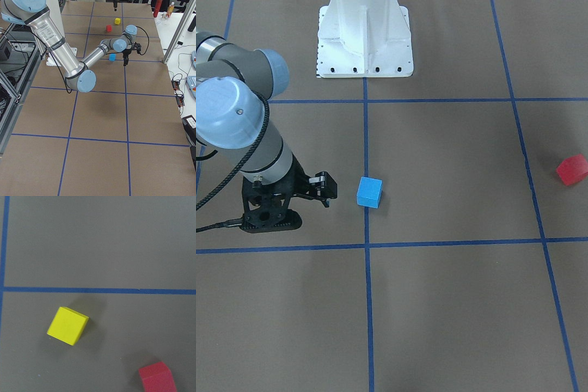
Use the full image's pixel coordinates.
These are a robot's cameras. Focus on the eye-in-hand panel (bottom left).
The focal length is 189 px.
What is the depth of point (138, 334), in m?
0.368
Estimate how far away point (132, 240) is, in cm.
38.0
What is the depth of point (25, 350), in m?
0.362
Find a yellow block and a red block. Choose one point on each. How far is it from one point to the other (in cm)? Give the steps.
Yellow block: pixel (67, 326), depth ≈ 31.7 cm
Red block: pixel (157, 380), depth ≈ 32.2 cm
Offset across the image ≈ 17.8 cm
Depth offset = 32.2 - 31.7 = 0.5 cm
Distance = √(offset across the image² + depth offset²) = √(17.8² + 0.5²) = 17.8 cm
